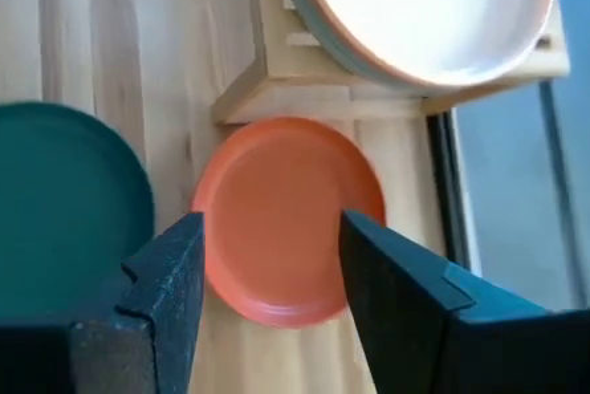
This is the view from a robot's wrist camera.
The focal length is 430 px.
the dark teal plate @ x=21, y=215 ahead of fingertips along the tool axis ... 8.8 in.
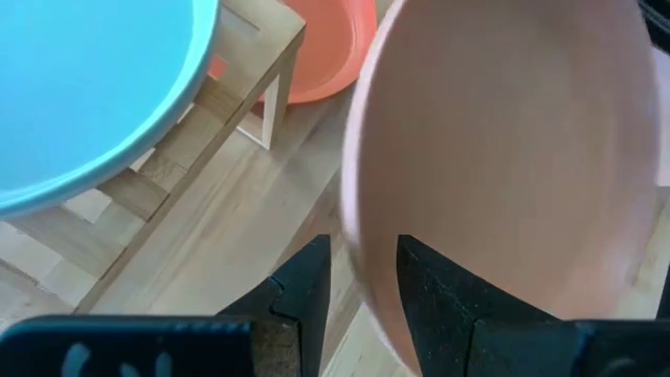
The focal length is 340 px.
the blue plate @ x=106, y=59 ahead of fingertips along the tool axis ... 2.0 in.
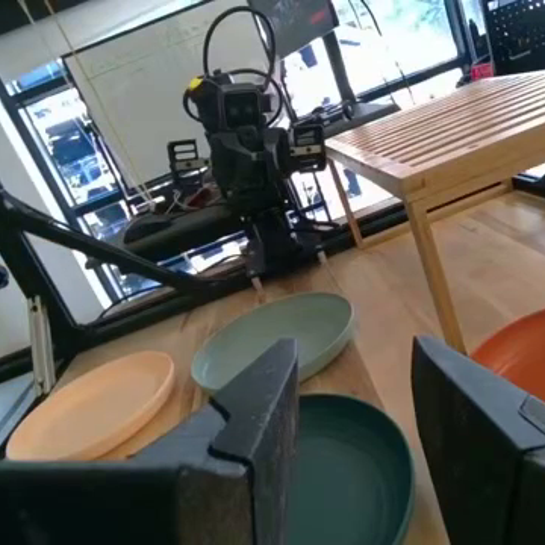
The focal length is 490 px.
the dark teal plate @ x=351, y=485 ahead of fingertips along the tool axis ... 5.9 in.
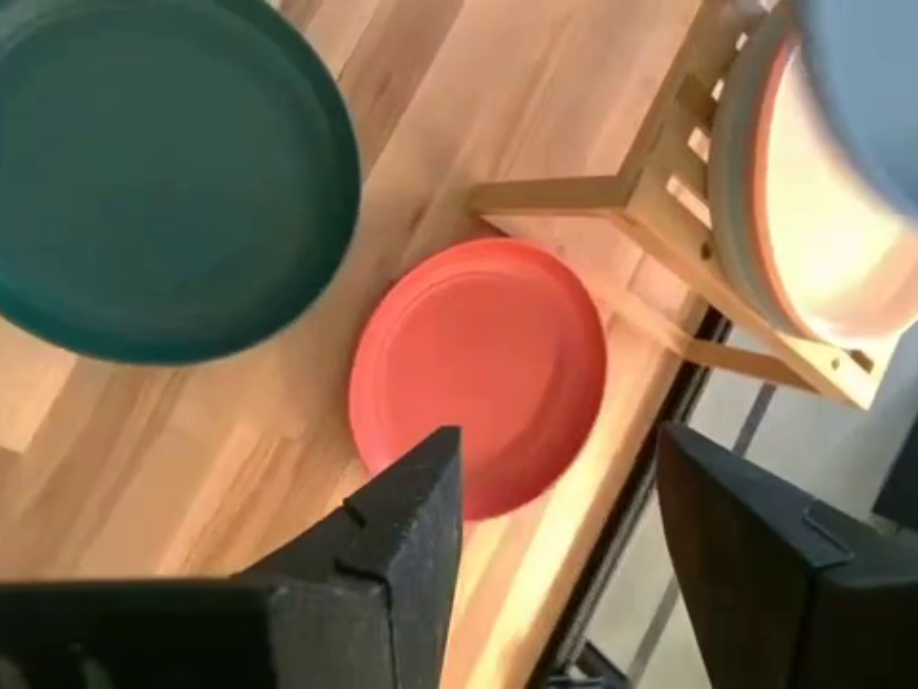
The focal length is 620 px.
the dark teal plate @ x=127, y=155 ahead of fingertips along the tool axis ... 9.0 in.
